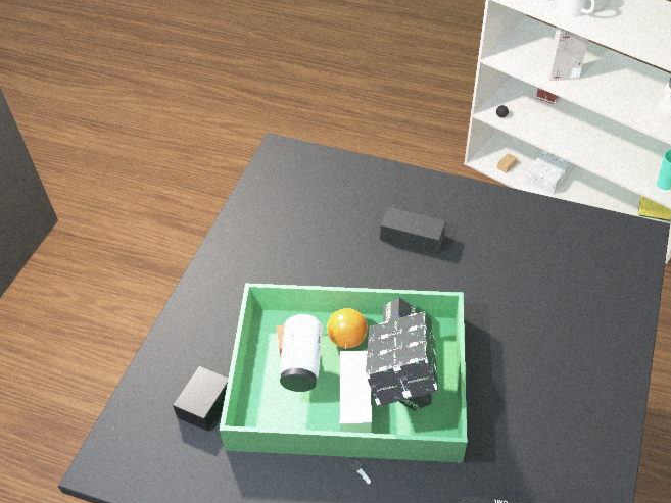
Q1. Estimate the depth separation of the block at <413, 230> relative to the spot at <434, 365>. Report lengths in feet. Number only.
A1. 1.0

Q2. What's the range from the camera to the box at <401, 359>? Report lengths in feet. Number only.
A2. 4.2

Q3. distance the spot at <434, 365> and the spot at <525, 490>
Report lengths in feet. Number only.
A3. 0.8

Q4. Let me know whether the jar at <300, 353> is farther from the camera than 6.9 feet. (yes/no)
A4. No

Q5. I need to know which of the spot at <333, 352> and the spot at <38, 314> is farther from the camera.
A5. spot at <38, 314>

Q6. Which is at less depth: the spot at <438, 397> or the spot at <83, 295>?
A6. spot at <438, 397>

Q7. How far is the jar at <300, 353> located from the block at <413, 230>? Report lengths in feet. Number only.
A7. 1.3

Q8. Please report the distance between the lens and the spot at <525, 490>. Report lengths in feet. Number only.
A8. 4.3

